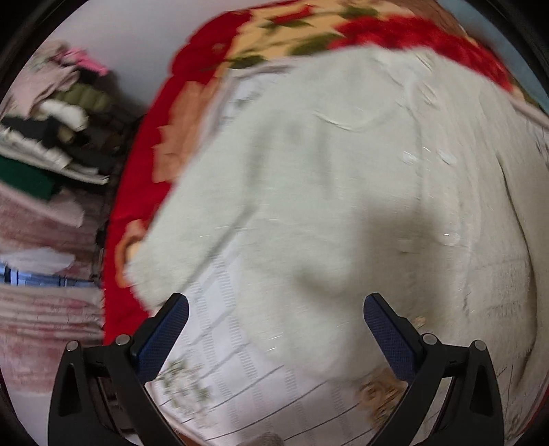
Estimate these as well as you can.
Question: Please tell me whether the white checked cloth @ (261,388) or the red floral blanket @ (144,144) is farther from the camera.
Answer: The farther one is the red floral blanket.

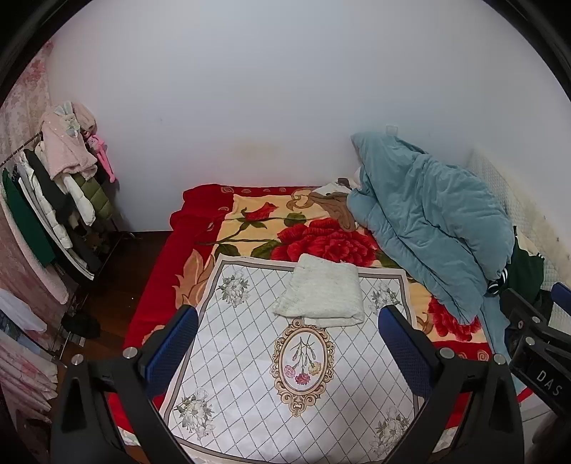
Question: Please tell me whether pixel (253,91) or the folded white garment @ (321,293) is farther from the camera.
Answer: The farther one is pixel (253,91).

